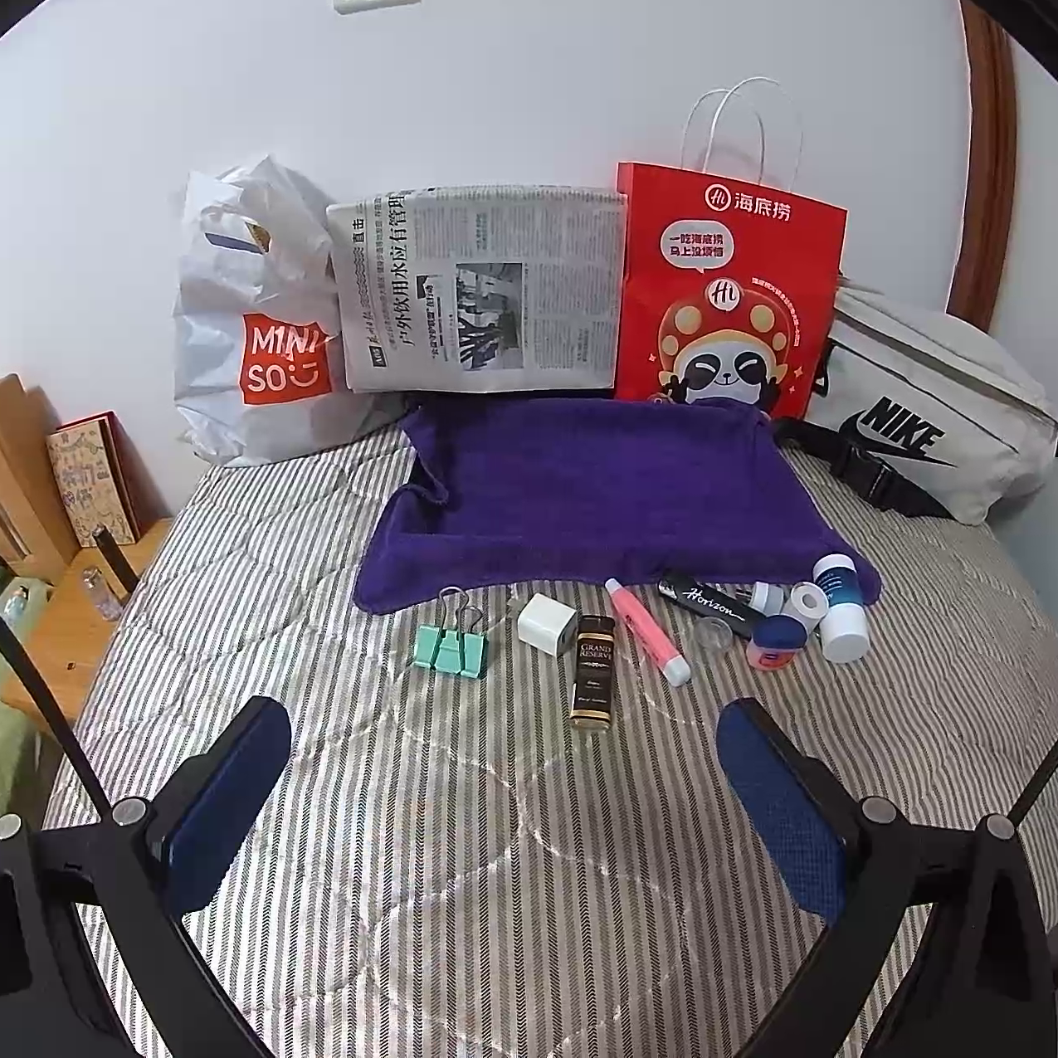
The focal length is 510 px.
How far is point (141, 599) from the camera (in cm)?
35.2
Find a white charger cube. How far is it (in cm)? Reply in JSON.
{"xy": [548, 623], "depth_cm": 30.0}
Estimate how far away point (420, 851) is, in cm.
22.4
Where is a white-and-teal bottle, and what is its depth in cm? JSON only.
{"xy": [842, 607], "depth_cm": 29.0}
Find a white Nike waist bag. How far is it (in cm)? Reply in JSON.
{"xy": [929, 403], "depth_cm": 37.1}
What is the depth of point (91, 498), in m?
0.61
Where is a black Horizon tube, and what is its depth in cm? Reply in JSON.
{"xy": [709, 607], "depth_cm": 32.4}
